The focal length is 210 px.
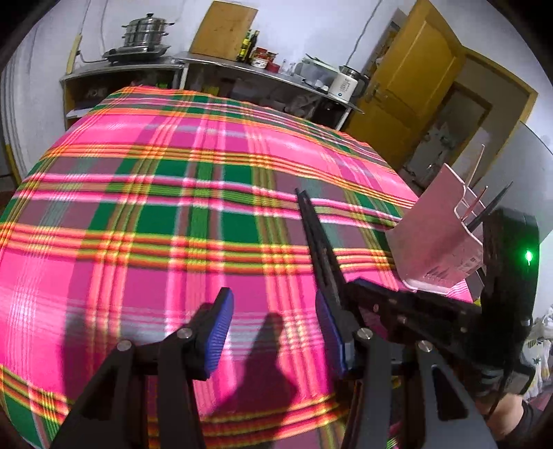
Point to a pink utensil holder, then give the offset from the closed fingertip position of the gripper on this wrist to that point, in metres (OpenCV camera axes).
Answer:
[431,238], offset (0.187, -0.034, 0.069)

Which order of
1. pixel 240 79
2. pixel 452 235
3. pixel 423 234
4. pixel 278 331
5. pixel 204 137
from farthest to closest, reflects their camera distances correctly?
pixel 240 79 → pixel 204 137 → pixel 423 234 → pixel 452 235 → pixel 278 331

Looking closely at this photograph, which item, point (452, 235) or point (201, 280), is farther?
point (452, 235)

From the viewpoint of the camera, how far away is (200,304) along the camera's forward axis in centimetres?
13.8

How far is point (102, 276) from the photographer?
0.117m

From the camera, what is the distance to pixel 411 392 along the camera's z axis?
0.050 metres

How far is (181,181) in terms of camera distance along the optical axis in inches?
7.90

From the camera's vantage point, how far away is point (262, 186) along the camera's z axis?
238 millimetres

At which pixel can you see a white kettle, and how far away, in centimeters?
(345, 82), 96.1 centimeters

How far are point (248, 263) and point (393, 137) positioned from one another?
1.894 meters

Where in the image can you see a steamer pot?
[145, 31]

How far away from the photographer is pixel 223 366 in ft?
0.381

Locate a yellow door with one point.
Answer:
(414,79)

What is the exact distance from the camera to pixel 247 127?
332 millimetres

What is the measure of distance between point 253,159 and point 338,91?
115.5 cm

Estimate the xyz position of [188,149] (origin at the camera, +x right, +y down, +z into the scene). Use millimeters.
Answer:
(-107, -112, 238)

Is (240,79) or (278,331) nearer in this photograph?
(278,331)

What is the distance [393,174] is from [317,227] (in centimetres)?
40.2

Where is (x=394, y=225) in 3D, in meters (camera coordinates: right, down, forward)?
(0.199, -0.020, 0.311)

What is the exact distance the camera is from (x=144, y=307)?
12.0 centimetres

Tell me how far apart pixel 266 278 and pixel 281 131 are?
30.5 centimetres

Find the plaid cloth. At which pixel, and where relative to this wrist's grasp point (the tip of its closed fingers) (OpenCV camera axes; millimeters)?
[172, 207], offset (-91, -63, 47)

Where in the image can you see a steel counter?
(241, 65)
